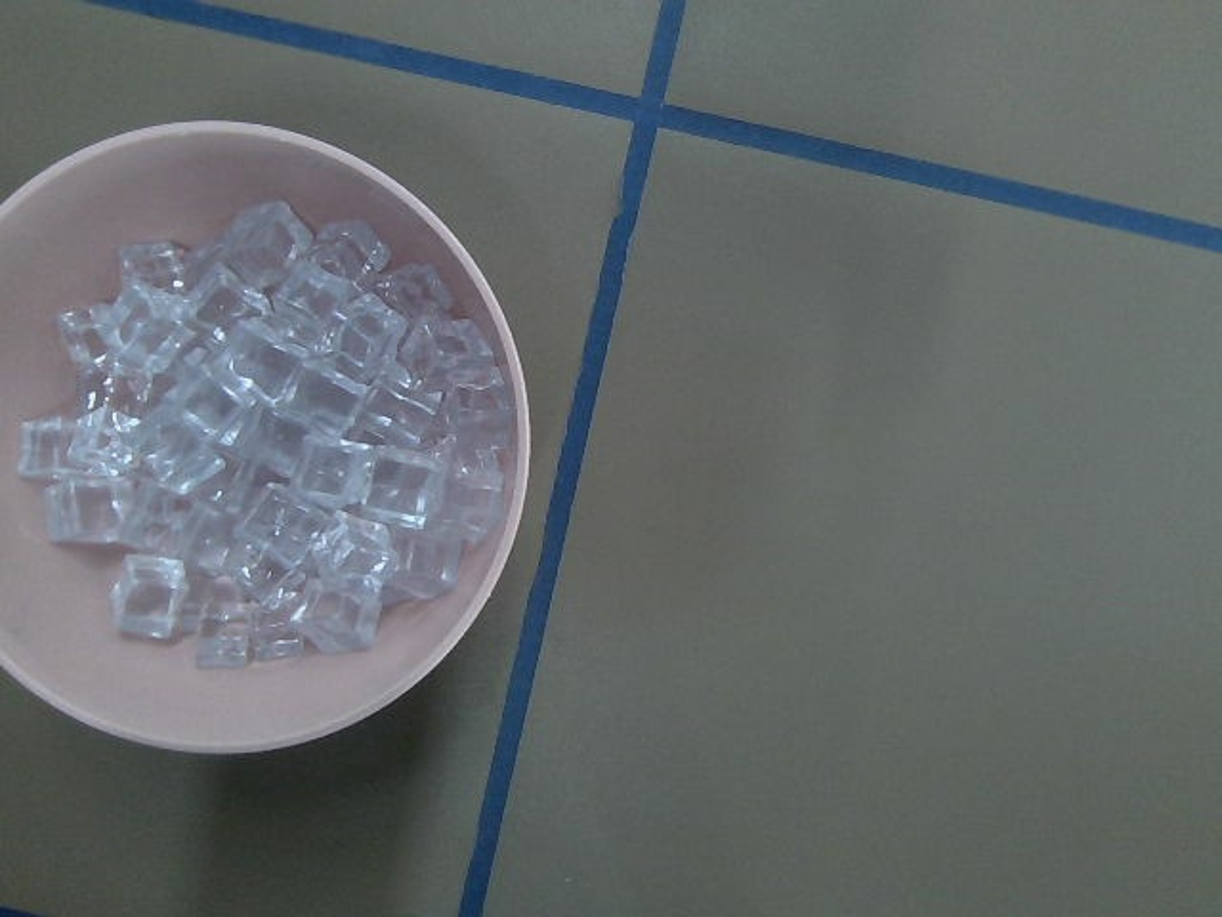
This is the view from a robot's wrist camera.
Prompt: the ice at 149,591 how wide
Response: About 1.0in

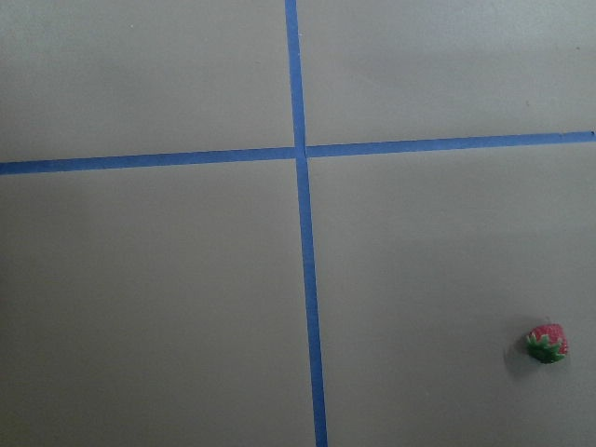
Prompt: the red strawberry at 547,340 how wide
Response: About 1.2in

